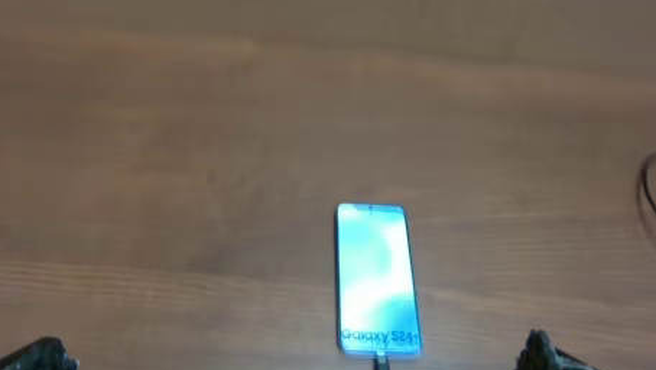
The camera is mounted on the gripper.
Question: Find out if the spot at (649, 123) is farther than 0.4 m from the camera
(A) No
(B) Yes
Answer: (B)

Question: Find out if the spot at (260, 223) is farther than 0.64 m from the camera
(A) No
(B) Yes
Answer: (A)

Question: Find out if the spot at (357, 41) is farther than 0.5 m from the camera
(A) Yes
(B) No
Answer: (A)

